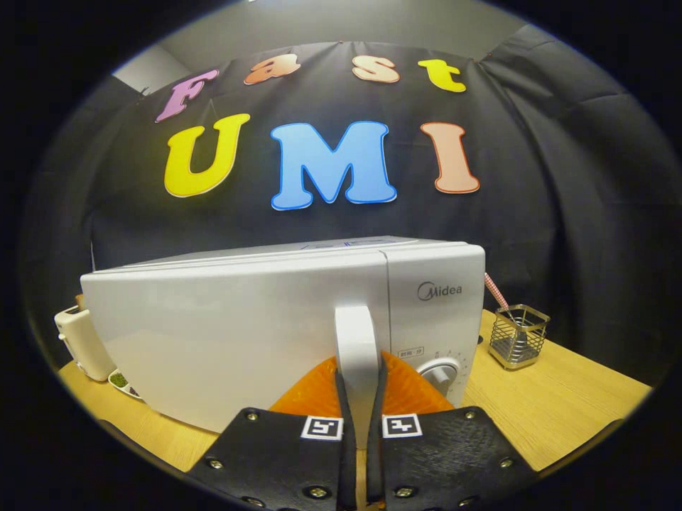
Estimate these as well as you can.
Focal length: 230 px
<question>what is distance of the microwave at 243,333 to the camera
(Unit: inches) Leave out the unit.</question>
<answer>5.4</answer>
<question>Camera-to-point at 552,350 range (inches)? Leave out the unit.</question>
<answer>10.4</answer>
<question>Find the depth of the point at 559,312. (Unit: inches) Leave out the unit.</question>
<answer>18.1</answer>
